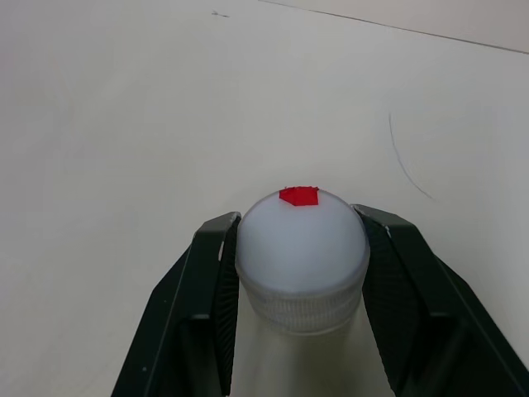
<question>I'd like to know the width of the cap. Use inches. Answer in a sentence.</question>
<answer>From the image, the width of the cap is estimated at 1.3 inches.</answer>
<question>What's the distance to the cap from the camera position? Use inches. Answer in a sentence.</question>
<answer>The camera sees the cap at a depth of 3.1 inches.</answer>
